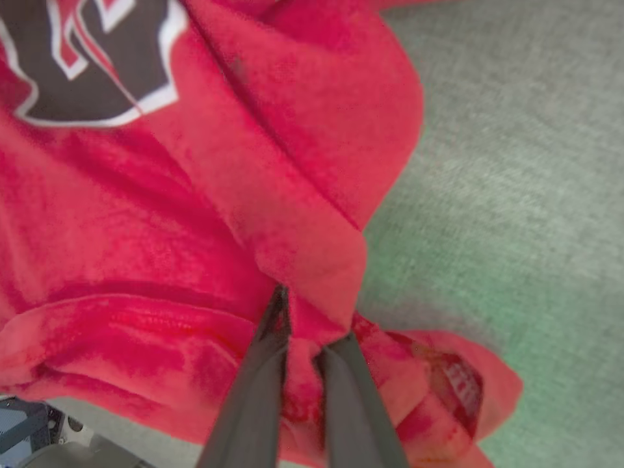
Depth to the point at (x=597, y=399), please.
Approx. 9.5 cm.
Estimate the distance from the camera to the point at (x=519, y=353).
Approx. 9.8 cm.
Compute the norm of the vector from the point at (x=597, y=399) to the point at (x=566, y=225).
Approx. 5.5 cm.
Estimate the real-world distance between the point at (x=524, y=224) and the point at (x=519, y=353).
Approx. 3.9 cm.
camera to the point at (x=335, y=62) distance pls
Approx. 8.3 cm.
